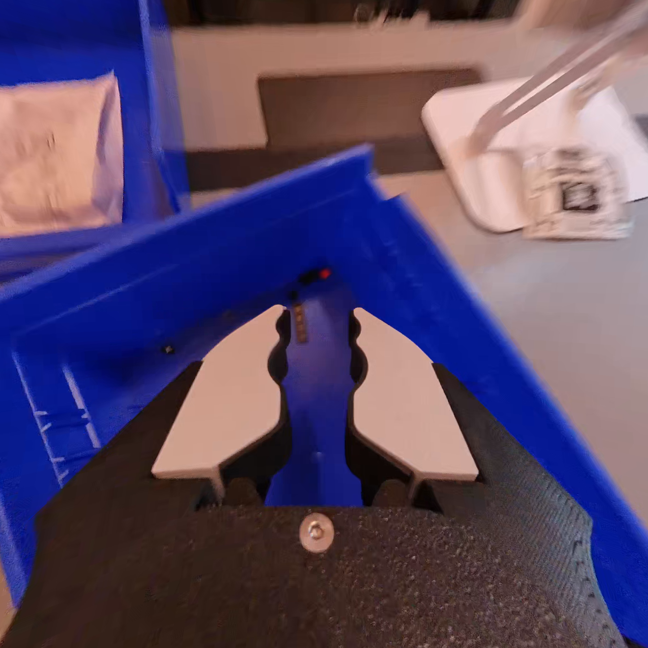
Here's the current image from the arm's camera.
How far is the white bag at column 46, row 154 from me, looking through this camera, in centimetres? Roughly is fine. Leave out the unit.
23
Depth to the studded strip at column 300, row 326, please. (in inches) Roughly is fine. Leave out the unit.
9
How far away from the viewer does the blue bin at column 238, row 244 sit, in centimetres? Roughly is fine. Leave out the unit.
17
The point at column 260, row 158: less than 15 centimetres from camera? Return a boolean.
False
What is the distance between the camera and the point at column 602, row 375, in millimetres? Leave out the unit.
250
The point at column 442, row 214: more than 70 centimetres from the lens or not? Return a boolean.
False
